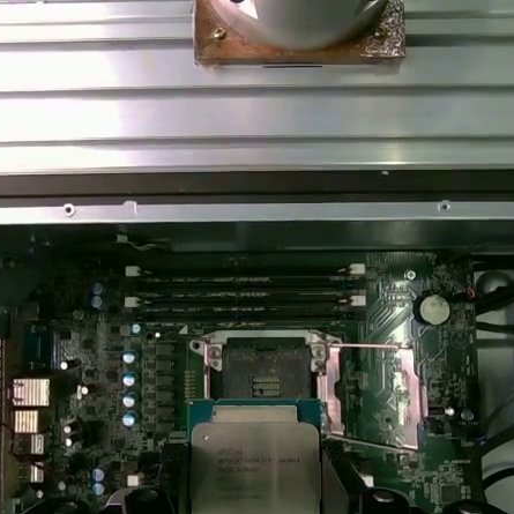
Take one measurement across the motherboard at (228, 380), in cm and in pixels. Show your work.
Physical size ≈ 30.4 cm
Edges: (11, 379), (477, 383)
Size in the image = sqrt((477 - 11)^2 + (383 - 379)^2) = 466 px
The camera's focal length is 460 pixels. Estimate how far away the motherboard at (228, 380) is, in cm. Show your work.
Depth = focal length * physical size / size in the image = 460 * 30.4 / 466 = 30.0 cm
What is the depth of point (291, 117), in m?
0.339
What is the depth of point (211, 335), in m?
0.311
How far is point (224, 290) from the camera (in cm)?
31.3
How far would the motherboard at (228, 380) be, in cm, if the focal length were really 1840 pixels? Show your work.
Depth = focal length * physical size / size in the image = 1840 * 30.4 / 466 = 120.0 cm
